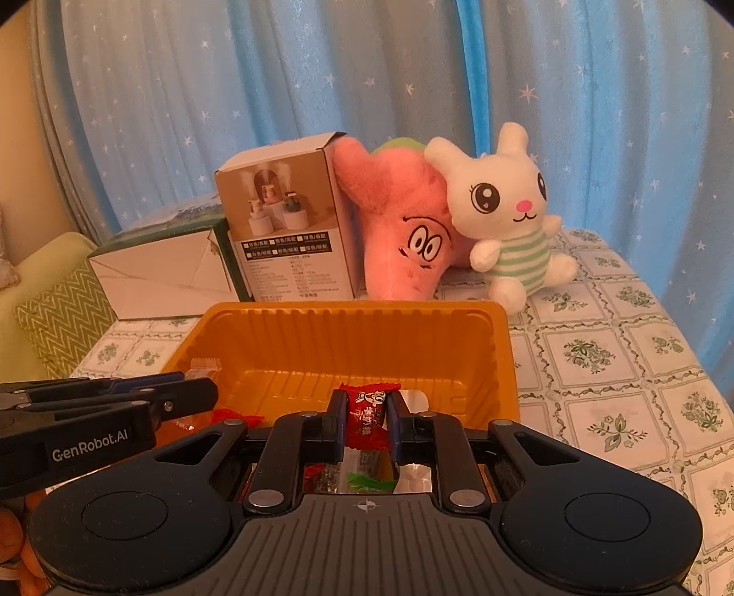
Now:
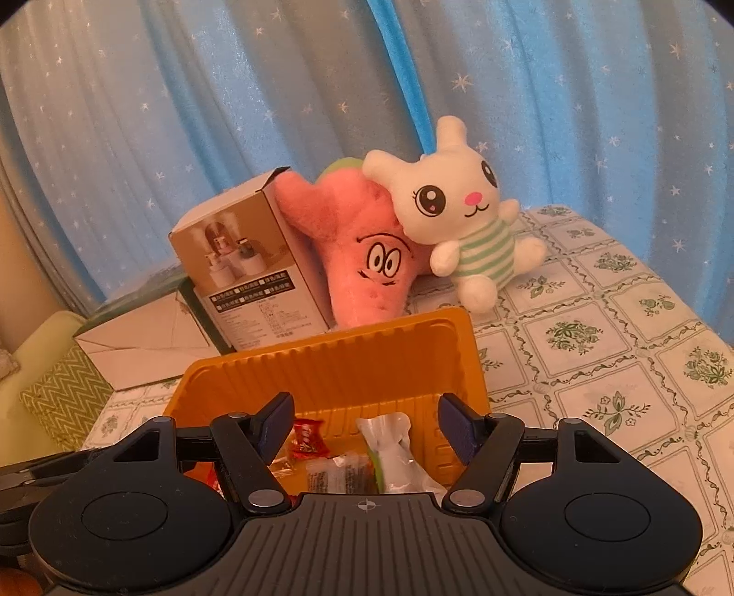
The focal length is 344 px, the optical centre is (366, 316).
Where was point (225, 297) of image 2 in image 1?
[258, 246]
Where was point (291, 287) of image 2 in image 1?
[328, 249]
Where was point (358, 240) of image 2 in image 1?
[405, 218]
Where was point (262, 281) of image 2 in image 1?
[300, 237]
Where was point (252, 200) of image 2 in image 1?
[310, 156]
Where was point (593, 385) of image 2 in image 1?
[600, 403]
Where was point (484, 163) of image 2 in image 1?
[540, 175]
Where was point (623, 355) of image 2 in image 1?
[630, 382]
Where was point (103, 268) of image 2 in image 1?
[124, 197]
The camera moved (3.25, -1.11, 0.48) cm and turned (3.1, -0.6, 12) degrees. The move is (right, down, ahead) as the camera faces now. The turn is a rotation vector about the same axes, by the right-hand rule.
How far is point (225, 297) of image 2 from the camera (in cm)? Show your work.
Same point in image 1: (258, 246)
Lens distortion: too large to triangulate
Estimated depth ≈ 38.5 cm
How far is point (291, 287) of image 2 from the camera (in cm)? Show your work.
Same point in image 1: (328, 249)
Lens distortion: small
Without the rotation = (328, 249) rotated by (-3.1, 0.6, -12) degrees = (321, 277)
Disparity in x = 321 - 291 = 30 px
Pixels from centre = 321 - 366 = -45 px
Depth = (focal length * move right - pixels from centre * move ahead) / disparity = (344 * 3.25 - (-45) * 0.48) / 30 = (1118 - (-21.6)) / 30 = 1139.6 / 30 = 38.0 cm
